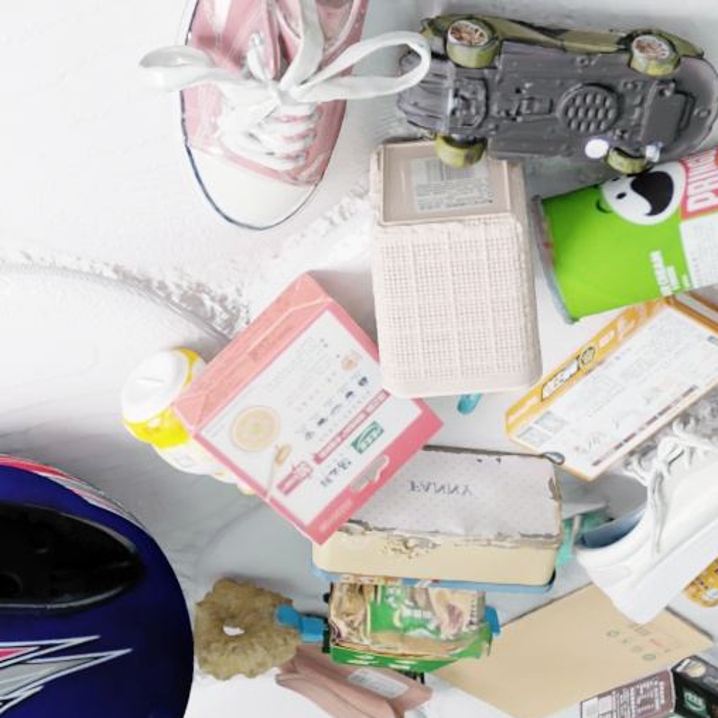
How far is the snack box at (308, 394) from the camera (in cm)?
78.1
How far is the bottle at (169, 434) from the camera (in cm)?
81.4
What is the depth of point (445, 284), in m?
0.647
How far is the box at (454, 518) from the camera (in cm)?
87.6
